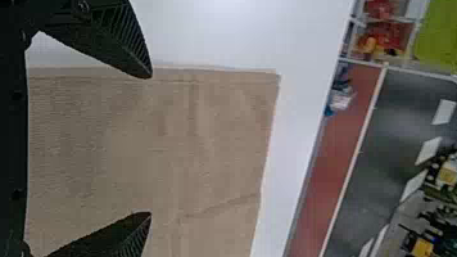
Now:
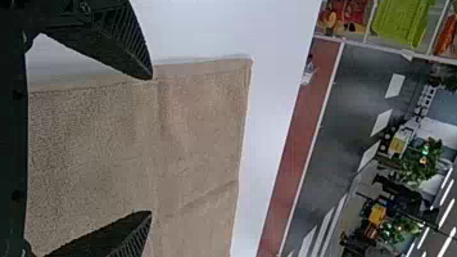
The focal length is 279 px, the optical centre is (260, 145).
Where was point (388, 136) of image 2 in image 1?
[436, 166]
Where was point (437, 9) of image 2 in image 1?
out of view
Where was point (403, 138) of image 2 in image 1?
[454, 168]
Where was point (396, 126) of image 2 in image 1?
[445, 155]
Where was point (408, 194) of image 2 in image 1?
out of view
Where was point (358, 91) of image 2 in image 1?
[402, 117]
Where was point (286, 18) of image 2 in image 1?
[308, 44]
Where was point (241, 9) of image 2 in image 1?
[260, 36]
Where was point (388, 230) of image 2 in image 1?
out of view
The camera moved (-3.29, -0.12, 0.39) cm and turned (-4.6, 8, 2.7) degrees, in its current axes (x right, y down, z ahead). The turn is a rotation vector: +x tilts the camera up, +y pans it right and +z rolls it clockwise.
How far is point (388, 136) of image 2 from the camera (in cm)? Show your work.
Same point in image 1: (436, 166)
Lens distortion: small
Corrected for the turn = (436, 166) rotated by (4.6, -8, -2.7) degrees = (386, 136)
Shift in x = 386 − 388 = -2 px, too small to triangulate
Estimated depth ≈ 806.2 cm
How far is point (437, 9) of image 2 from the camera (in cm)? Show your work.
Same point in image 1: out of view, so can't triangulate
Estimated depth ≈ 134.2 cm
